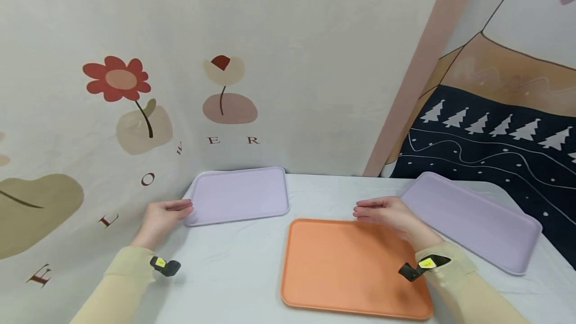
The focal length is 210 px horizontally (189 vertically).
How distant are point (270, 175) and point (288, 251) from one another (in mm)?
293

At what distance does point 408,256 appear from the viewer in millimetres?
495

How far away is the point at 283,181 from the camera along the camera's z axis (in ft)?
2.317

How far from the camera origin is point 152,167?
0.529m

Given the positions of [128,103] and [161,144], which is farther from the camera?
[161,144]

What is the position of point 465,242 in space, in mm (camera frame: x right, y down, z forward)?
(407, 216, 508)

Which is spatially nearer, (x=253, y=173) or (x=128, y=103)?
(x=128, y=103)

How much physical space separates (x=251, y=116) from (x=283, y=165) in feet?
0.743

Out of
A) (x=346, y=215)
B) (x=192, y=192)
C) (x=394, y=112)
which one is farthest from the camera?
(x=192, y=192)

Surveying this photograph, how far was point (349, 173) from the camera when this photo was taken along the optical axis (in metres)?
0.721

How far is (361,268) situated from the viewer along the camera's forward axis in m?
0.470

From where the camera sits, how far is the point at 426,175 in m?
0.681

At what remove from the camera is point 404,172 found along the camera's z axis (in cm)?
72.1

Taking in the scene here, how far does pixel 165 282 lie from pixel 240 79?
54.7 cm

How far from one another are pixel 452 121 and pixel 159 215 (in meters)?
0.777

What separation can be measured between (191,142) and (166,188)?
167mm

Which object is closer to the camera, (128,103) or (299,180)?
(128,103)

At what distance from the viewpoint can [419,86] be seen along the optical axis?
0.477 metres

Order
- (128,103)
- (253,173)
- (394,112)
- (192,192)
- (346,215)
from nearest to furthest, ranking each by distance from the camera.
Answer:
(128,103) < (394,112) < (346,215) < (192,192) < (253,173)

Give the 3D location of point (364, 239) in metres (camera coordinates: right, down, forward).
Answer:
(0.168, 0.213, 0.524)

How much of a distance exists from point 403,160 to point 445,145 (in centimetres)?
12.2

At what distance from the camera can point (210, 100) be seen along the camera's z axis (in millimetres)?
557

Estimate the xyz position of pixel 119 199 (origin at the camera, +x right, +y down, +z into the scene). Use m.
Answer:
(-0.375, 0.090, 0.451)
